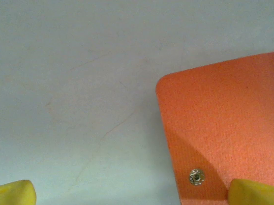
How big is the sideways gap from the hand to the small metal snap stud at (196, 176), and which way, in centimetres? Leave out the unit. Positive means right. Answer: +3.3
